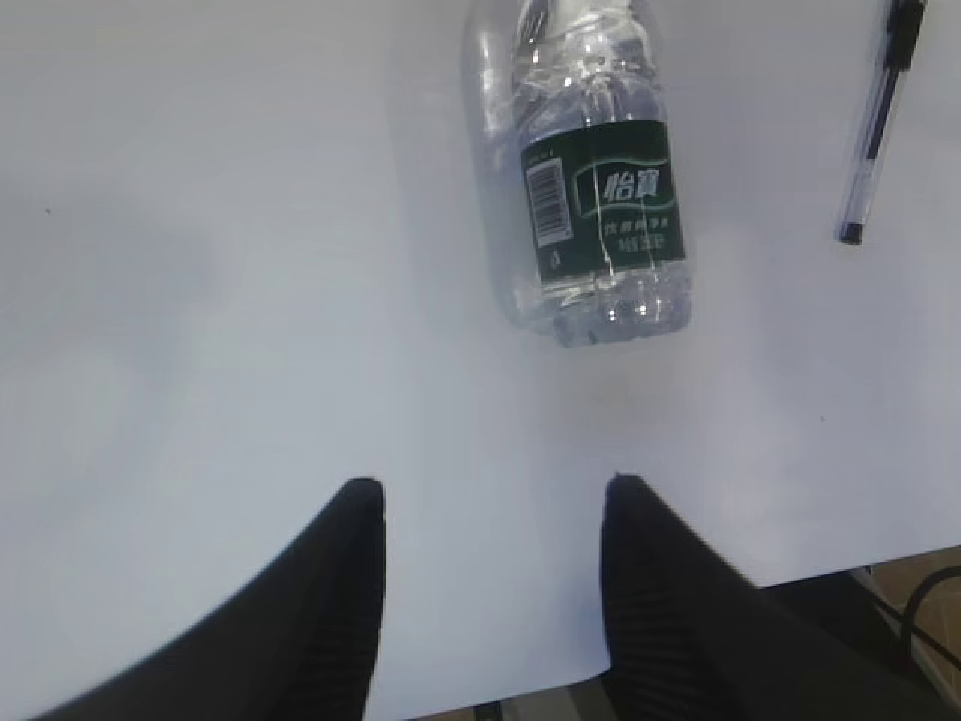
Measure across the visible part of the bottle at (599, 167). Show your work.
Actual size: about 5.6 cm
Endpoints: (525, 176), (669, 160)
Apparent size = sqrt((669 - 525)^2 + (176 - 160)^2) = 145 px
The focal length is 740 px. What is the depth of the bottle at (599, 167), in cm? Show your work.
Distance from the camera = focal length * actual size / apparent size = 740 * 5.6 / 145 = 28.6 cm
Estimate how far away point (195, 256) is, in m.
0.319
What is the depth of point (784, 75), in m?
0.339
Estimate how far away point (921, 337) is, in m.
0.348
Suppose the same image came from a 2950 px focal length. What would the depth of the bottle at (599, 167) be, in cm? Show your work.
Distance from the camera = focal length * actual size / apparent size = 2950 * 5.6 / 145 = 113.9 cm
